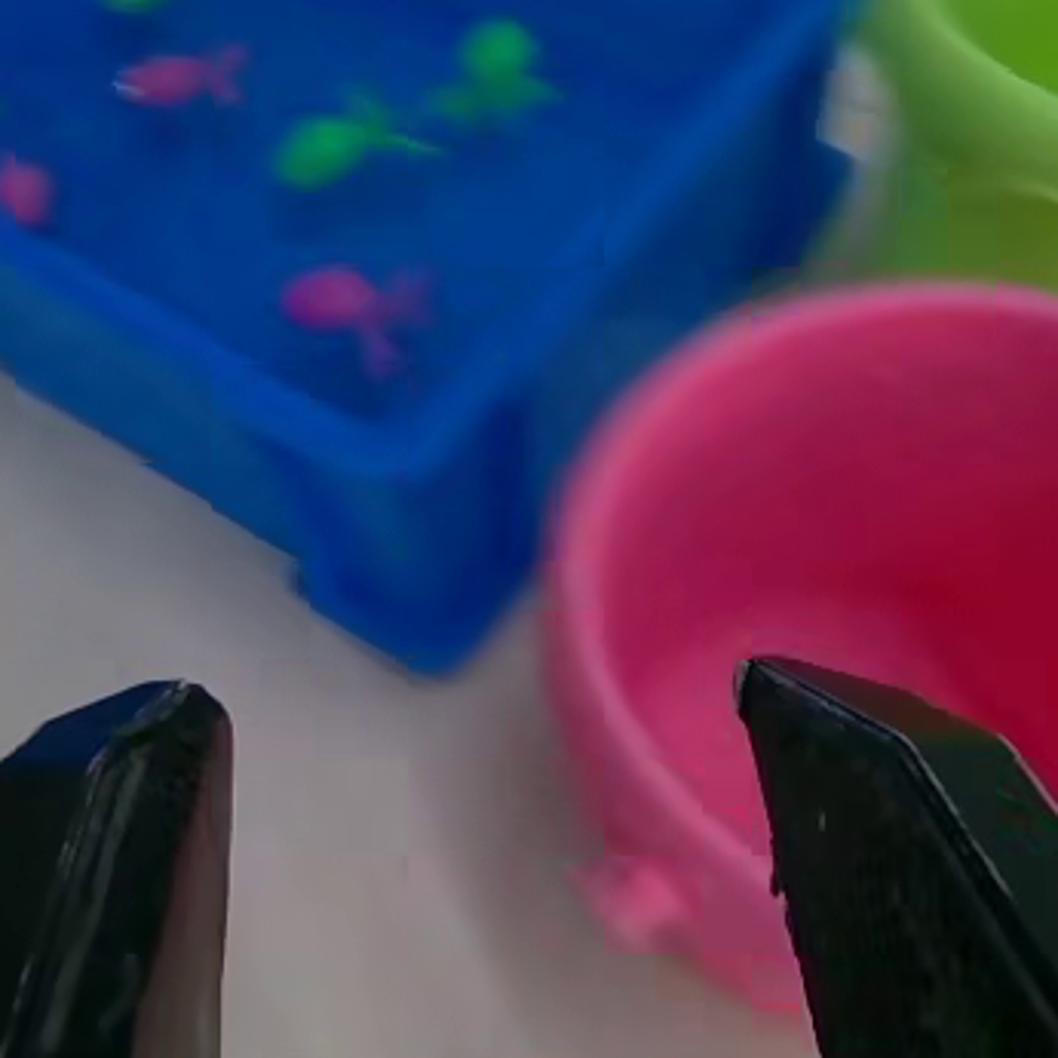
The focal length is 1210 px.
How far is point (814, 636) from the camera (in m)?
0.245
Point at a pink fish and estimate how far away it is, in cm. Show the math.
Pixel: (167, 81)
Edges: (114, 80), (236, 73)
Size in pixels = √((236 − 114)² + (80 − 73)²) = 122 px
Real size ≈ 3.7 cm
Distance = focal length × real size ÷ size in pixels = 1210 × 3.7 ÷ 122 = 36.7 cm
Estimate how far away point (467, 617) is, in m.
0.269
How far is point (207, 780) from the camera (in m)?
0.081
